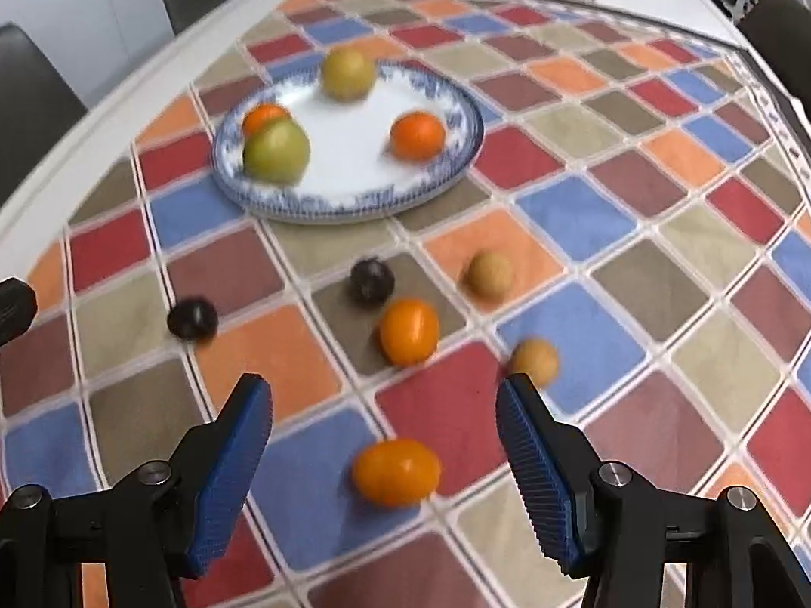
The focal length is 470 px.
> The plate at (353, 178) is fixed. To meet it, should the orange at (408, 328) go farther from the camera or closer to the camera? Reply with one of those two words.
Farther
> Judging by the image, which way, down or up, should the orange at (408, 328) go to reach the plate at (353, 178)?
Up
> Estimate the width of the orange at (408, 328): is it above 5 cm?
No
